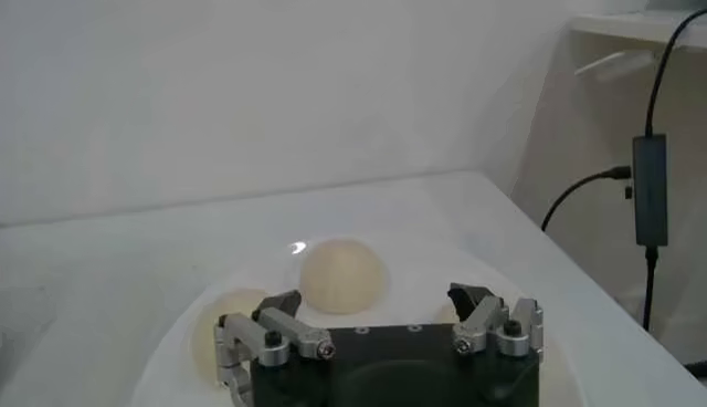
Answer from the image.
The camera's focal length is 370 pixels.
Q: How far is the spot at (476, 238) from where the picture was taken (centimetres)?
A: 44.9 cm
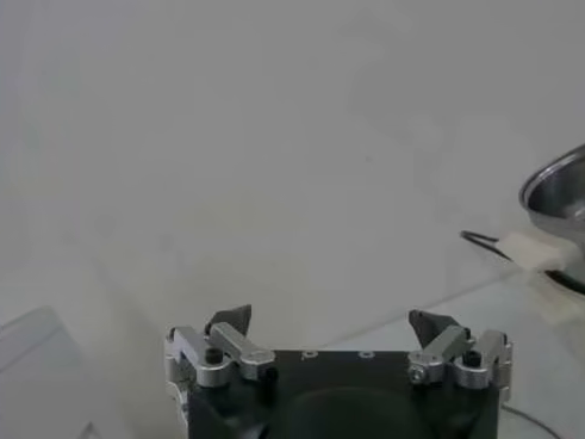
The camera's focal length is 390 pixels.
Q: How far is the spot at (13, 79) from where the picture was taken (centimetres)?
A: 66.8 cm
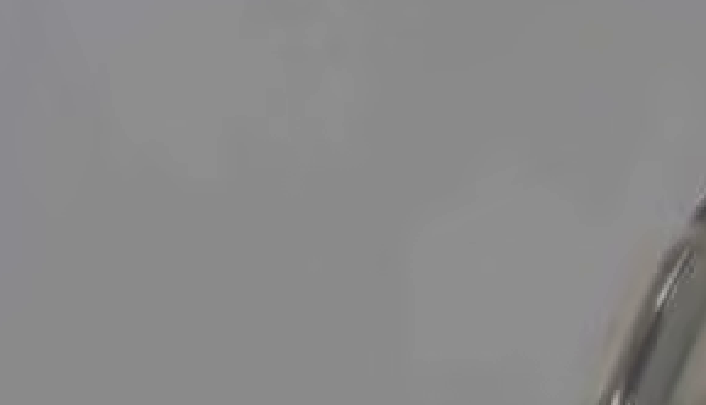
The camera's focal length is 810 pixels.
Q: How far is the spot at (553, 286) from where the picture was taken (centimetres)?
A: 58.3 cm
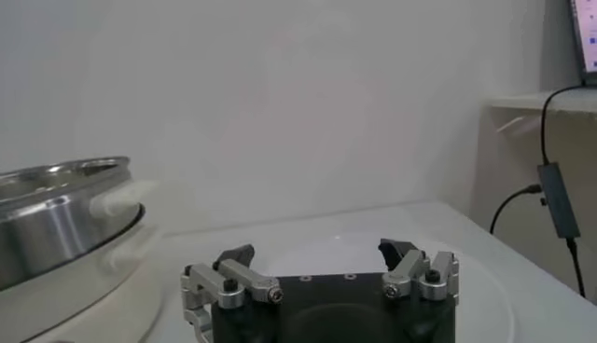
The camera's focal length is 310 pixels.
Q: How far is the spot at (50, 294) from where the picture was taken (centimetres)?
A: 29.4 cm
